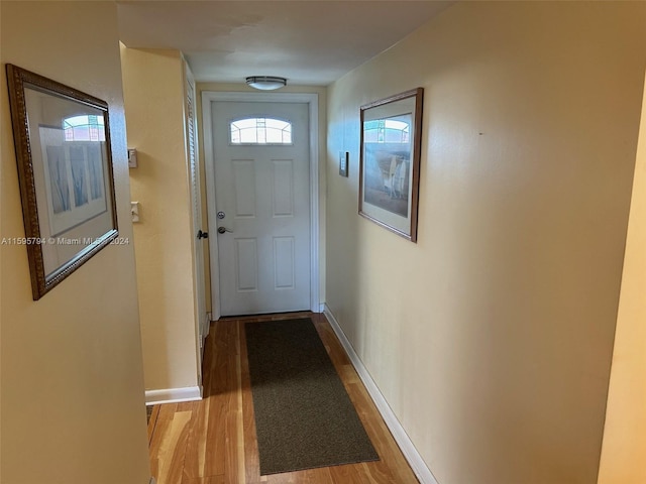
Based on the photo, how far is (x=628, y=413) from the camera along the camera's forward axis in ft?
3.55

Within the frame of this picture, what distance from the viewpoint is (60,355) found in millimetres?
1049

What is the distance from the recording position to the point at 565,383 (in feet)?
3.98

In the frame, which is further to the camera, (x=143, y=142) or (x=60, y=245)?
(x=143, y=142)

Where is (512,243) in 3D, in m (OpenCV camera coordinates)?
(0.58, 0.00, 1.42)

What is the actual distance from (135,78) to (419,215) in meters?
1.71

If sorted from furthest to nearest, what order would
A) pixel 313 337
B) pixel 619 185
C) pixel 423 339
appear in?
pixel 313 337, pixel 423 339, pixel 619 185

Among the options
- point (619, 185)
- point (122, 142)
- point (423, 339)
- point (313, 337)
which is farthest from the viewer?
point (313, 337)

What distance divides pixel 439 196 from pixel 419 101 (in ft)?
1.52

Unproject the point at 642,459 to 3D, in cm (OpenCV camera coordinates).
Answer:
(78, 53, 112)

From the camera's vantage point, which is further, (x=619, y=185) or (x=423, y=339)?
(x=423, y=339)

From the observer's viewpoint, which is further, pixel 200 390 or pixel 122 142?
pixel 200 390

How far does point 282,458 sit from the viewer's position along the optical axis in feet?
7.80

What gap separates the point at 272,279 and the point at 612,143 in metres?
3.49

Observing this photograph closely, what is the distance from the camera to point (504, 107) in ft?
4.71

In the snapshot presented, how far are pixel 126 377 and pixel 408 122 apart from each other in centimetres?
162

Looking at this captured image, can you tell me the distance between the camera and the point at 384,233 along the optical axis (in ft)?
8.68

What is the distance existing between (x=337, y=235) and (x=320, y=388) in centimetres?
129

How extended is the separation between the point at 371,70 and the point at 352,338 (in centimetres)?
189

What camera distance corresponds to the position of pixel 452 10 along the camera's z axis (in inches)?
68.9

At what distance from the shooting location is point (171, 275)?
2781mm

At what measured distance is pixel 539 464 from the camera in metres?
1.34

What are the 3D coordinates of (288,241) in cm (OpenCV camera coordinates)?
(-32, 0, 425)
